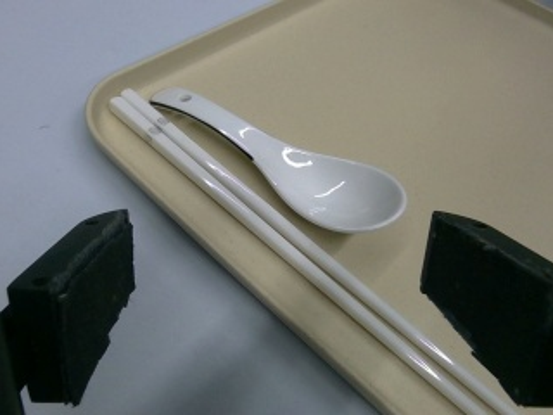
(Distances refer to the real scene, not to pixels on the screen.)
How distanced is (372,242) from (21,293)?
0.485ft

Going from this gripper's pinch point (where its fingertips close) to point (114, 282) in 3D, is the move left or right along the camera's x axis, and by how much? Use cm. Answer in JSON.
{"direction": "left", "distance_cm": 3.7}

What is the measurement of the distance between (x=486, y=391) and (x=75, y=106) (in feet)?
0.745

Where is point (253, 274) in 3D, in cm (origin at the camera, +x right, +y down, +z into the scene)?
(-1.0, 2.8, 15.6)

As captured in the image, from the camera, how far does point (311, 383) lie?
5.52 inches

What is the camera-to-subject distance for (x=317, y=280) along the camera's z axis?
0.521ft

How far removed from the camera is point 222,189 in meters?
0.173

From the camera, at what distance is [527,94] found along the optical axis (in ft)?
0.920

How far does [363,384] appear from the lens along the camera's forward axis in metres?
0.135

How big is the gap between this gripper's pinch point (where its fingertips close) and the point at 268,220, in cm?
5.9

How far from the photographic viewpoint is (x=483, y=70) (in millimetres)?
286

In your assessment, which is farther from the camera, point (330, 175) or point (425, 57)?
point (425, 57)

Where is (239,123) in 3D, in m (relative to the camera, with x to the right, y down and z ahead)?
(-0.019, -0.042, 0.187)

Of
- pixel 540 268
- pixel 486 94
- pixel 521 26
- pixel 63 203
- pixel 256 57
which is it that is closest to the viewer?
pixel 540 268

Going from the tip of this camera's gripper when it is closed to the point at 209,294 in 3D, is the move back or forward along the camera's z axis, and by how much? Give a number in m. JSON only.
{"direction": "forward", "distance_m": 0.037}

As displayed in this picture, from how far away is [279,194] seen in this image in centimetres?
17.6

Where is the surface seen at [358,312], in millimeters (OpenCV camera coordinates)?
(33, 42, 155)

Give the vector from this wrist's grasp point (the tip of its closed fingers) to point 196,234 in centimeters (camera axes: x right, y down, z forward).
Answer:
(-3.4, 0.5, 4.0)

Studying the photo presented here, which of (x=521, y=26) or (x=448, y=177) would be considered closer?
(x=448, y=177)

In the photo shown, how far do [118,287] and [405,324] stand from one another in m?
0.119

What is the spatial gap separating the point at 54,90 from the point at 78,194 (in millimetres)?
72

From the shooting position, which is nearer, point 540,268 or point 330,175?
point 540,268

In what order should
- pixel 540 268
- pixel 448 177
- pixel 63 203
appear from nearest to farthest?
pixel 540 268, pixel 63 203, pixel 448 177

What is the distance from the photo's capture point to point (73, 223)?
5.99 inches

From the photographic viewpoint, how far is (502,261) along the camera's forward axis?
78mm

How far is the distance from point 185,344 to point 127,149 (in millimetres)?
97

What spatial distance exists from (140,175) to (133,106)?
0.159 ft
